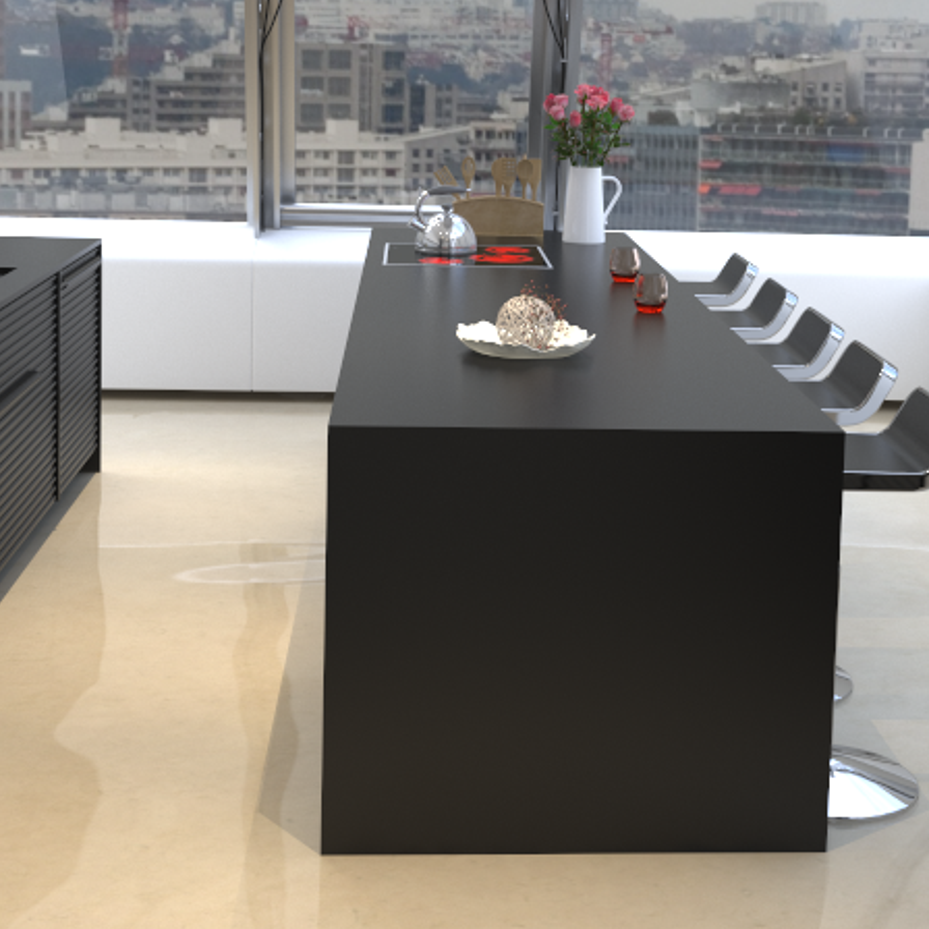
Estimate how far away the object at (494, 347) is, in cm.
445.0
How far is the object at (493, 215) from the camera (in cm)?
713.9
